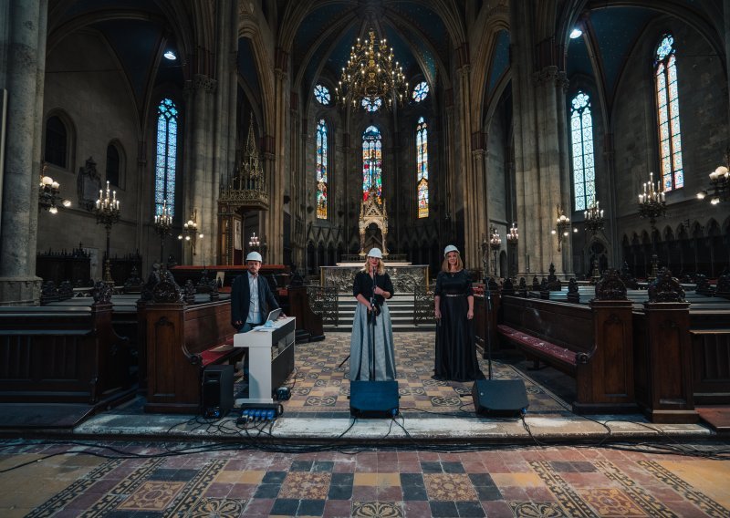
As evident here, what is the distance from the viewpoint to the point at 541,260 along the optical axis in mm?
13180

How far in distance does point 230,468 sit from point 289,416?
1023 millimetres

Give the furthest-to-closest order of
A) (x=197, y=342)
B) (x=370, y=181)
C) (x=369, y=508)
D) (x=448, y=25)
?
1. (x=370, y=181)
2. (x=448, y=25)
3. (x=197, y=342)
4. (x=369, y=508)

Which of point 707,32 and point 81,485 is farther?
point 707,32

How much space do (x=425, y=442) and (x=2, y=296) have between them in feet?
23.4

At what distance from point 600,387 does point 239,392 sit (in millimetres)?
4461

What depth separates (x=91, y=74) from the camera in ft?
61.0

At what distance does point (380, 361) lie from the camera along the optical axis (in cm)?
487

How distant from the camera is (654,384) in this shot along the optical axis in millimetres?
3783

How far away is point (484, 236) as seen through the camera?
2128 centimetres

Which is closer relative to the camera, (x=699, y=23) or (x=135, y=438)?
(x=135, y=438)

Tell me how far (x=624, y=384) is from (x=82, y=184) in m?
22.1

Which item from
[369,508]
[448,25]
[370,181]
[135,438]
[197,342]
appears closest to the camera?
[369,508]

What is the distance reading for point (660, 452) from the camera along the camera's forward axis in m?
3.24

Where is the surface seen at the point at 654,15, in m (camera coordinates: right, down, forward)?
(14.69, -12.38, 18.80)

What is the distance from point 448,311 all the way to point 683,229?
18198 millimetres

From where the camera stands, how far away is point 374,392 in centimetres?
403

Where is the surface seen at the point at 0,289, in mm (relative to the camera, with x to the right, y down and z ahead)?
(-5996, 503, 6098)

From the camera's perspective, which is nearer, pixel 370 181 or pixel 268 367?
pixel 268 367

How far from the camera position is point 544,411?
4.16m

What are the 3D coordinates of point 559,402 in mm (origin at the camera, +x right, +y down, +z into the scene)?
(2352, 1735, 4477)

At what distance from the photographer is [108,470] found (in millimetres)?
3076

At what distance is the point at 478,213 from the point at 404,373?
56.5 ft
